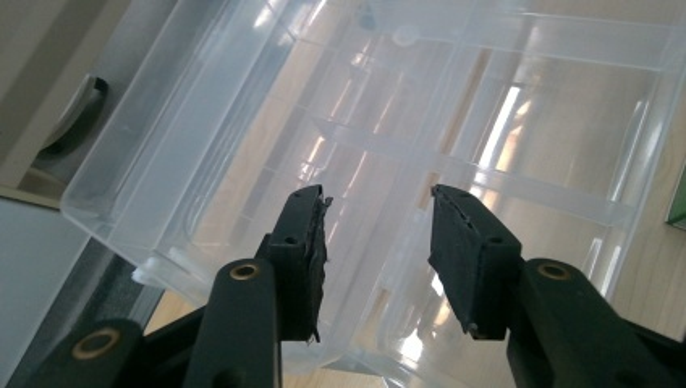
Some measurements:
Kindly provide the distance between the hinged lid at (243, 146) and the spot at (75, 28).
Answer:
roughly 1011 mm
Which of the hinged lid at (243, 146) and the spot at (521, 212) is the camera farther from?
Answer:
The hinged lid at (243, 146), I'd say.
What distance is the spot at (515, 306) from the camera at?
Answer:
Approximately 72 mm.
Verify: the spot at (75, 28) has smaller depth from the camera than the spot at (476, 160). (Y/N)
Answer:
N
